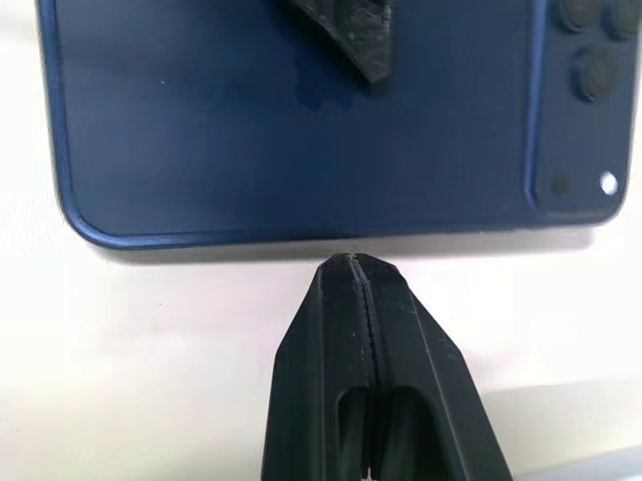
[request] Looking at this photo, is the spot at pixel (109, 384) farther from the camera than the spot at pixel (312, 299)?
[reply] Yes
[request] For the log: distance between the spot at pixel (407, 217) and the spot at pixel (312, 299) in inches? Reply in plain English.
[reply] The straight-line distance between the spot at pixel (407, 217) and the spot at pixel (312, 299) is 2.0 inches.
[request] Report the depth value at the spot at pixel (384, 80). I need it in inches. Reply in plain English.
[reply] Along the camera's viewing axis, the spot at pixel (384, 80) is 4.2 inches out.
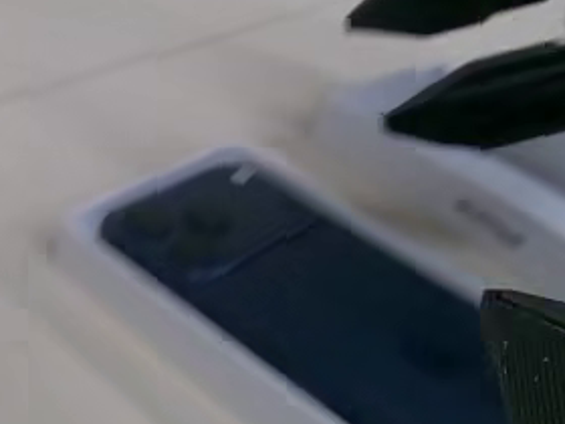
[request] Looking at this photo, is the spot at pixel (61, 275) farther from the camera than the spot at pixel (237, 49)?
[reply] No
[request] For the log: distance between the spot at pixel (61, 275) and the spot at pixel (109, 106) in inches? Reply in plain English.
[reply] The straight-line distance between the spot at pixel (61, 275) and the spot at pixel (109, 106) is 4.7 inches.
[request] Report the depth value at the spot at pixel (109, 106). I need it in inches. Reply in plain English.
[reply] Along the camera's viewing axis, the spot at pixel (109, 106) is 13.1 inches out.
